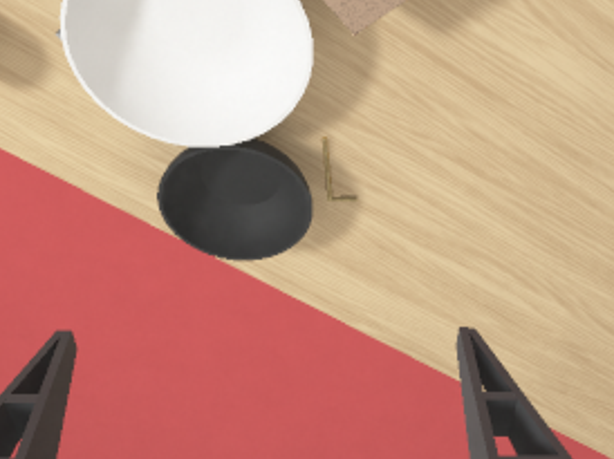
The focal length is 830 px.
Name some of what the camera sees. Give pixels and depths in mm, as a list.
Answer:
- hex key (328,175): 618 mm
- bowl (187,34): 541 mm

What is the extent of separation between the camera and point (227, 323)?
1912mm

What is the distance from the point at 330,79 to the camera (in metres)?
0.562

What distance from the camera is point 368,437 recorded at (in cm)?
220.8

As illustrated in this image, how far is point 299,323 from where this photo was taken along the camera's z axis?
1894 millimetres

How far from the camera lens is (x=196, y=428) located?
2.237 metres

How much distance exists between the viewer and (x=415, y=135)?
1.939ft
